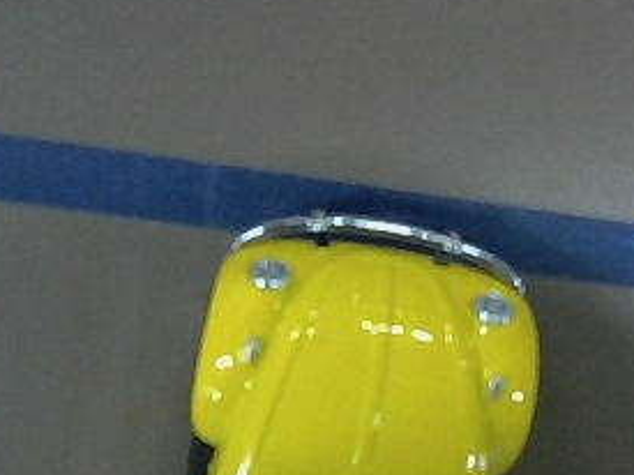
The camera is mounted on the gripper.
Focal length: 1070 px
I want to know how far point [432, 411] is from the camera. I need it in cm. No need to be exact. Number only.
14
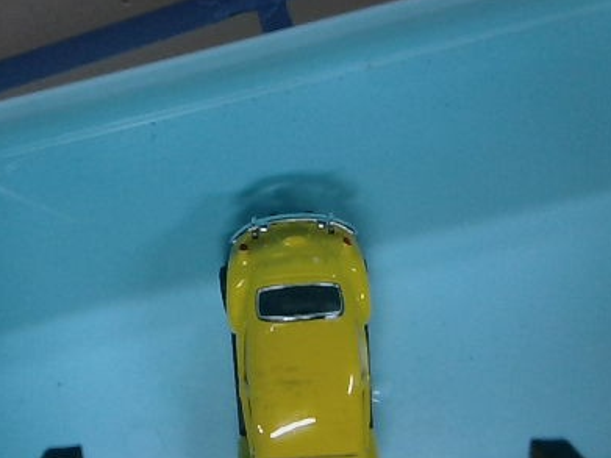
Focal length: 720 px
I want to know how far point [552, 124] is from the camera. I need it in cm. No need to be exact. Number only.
24
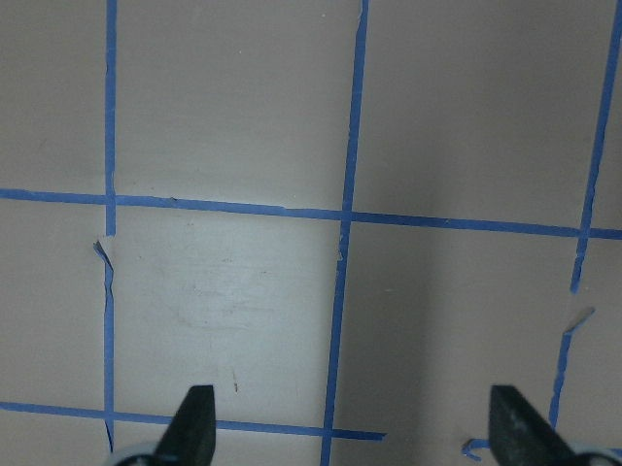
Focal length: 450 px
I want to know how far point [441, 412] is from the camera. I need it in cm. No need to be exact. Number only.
49
